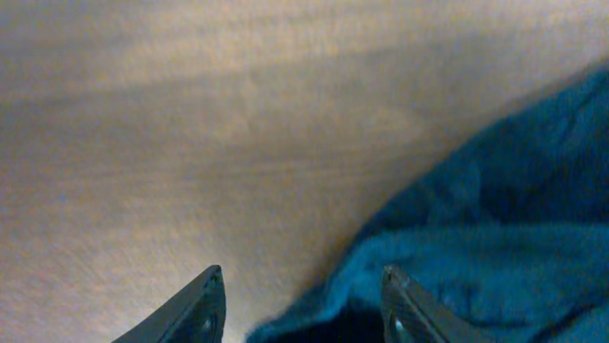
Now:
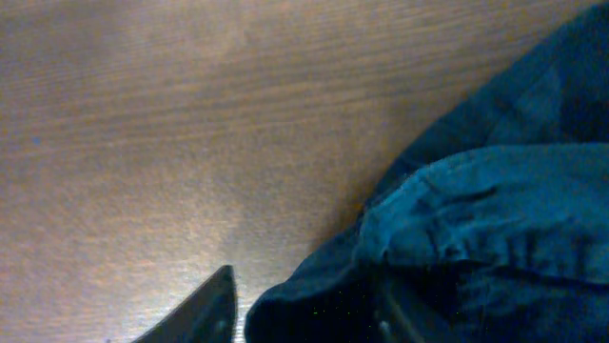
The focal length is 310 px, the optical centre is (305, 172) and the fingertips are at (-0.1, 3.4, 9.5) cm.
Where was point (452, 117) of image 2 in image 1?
[404, 195]
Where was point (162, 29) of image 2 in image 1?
[180, 114]
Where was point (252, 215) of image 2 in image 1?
[245, 270]
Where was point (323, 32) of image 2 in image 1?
[308, 125]
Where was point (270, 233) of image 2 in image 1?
[260, 287]
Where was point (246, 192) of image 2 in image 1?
[241, 249]
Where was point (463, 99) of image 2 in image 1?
[413, 181]
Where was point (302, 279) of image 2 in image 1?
[287, 318]
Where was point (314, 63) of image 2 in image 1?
[301, 147]
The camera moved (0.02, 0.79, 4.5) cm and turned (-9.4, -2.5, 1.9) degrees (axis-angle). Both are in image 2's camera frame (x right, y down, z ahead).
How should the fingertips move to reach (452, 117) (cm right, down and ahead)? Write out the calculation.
Same point in image 1: (404, 195)
Lens distortion: small
With the camera's turn undone = (404, 195) rotated by (9.4, 2.5, -1.9) degrees = (419, 140)
Parallax in x = 419 - 452 = -33 px
Pixels from centre = 419 - 305 = 114 px
Depth = (focal length * move right - pixels from centre * move ahead) / parallax = (310 * 0.02 - 114 * 4.5) / (-33) = (6.2 - 513) / (-33) = -506.8 / (-33) = 15.4 cm
Right of the camera = (x - centre x) * depth / focal length = (452 - 305) * 15.4 / 310 = 7.3 cm
Down from the camera = (y - centre y) * depth / focal length = (117 - 172) * 15.4 / 310 = -2.7 cm
From the fingertips = (right, down, depth) - fingertips = (7.3, -2.7, 15.4) - (-0.1, 3.4, 9.5) = (7.4, -6.1, 5.9) cm
Between the fingers? no
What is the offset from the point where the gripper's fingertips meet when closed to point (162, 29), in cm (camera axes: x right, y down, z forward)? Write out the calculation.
Same point in image 1: (180, 114)
Lens distortion: small
With the camera's turn undone = (180, 114) rotated by (9.4, 2.5, -1.9) degrees = (188, 65)
Parallax in y = 65 - 29 = 36 px
Pixels from centre = 65 - 172 = -107 px
Depth = (focal length * move down - pixels from centre * move ahead) / parallax = (310 * 0.79 - (-107) * 4.5) / 36 = (244.9 - (-481.5)) / 36 = 726.4 / 36 = 20.2 cm
Right of the camera = (x - centre x) * depth / focal length = (162 - 305) * 20.2 / 310 = -9.3 cm
Down from the camera = (y - centre y) * depth / focal length = (29 - 172) * 20.2 / 310 = -9.3 cm
From the fingertips = (right, down, depth) - fingertips = (-9.3, -9.3, 20.2) - (-0.1, 3.4, 9.5) = (-9.2, -12.7, 10.7) cm
Between the fingers? no
